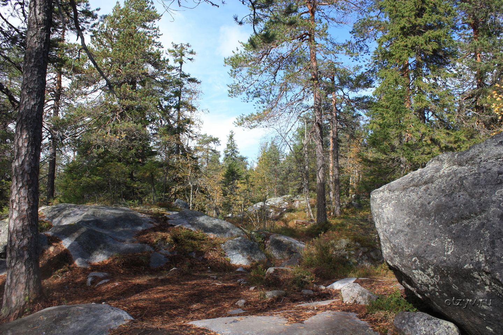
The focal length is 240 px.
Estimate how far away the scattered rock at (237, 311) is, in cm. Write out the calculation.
Opposite edges: (228, 314), (246, 310)
Physical span ≈ 30.5 cm
Apparent span = √((246 - 228)² + (314 - 310)²) = 18 px
Distance from the camera = focal length · physical span / apparent span = 240 · 30.5 / 18 = 406.7 cm
